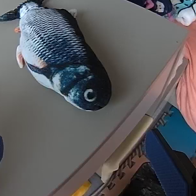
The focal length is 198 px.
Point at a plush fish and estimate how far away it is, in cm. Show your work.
Pixel: (60, 56)
Edge pixels: (29, 72), (86, 43)
Apparent size = sqrt((86 - 29)^2 + (72 - 43)^2) = 64 px
Physical size: about 7.4 cm
Depth = focal length * physical size / apparent size = 198 * 7.4 / 64 = 22.9 cm
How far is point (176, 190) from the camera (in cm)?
7.0
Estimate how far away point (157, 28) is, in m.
0.28
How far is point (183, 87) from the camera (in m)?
0.70
